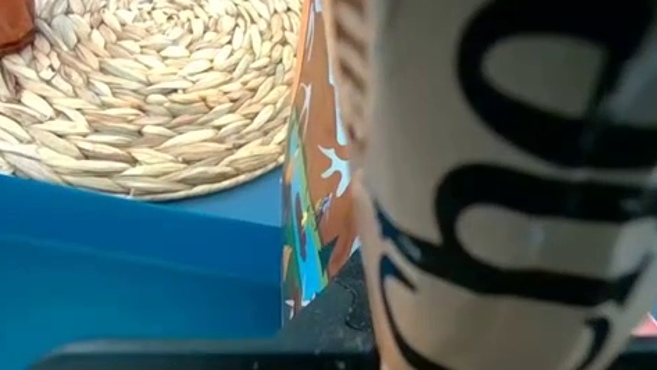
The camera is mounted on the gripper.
does pixel 120,2 sit further than 17 centimetres away from the lens
Reply YES or NO. YES
does pixel 313,246 sit further than 10 centimetres away from the lens
Reply YES or NO. YES
does pixel 317,209 sit further than 8 centimetres away from the lens
Reply YES or NO. YES
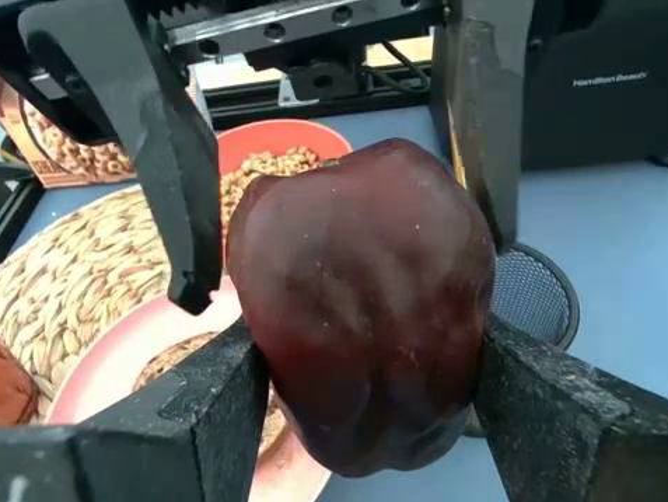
does pixel 506,474 sit further than 20 centimetres away from the lens
Reply YES or NO. NO
does pixel 341,471 sit further than 20 centimetres away from the lens
Reply YES or NO. NO
does pixel 478,283 sit further than 20 centimetres away from the lens
Reply YES or NO. NO
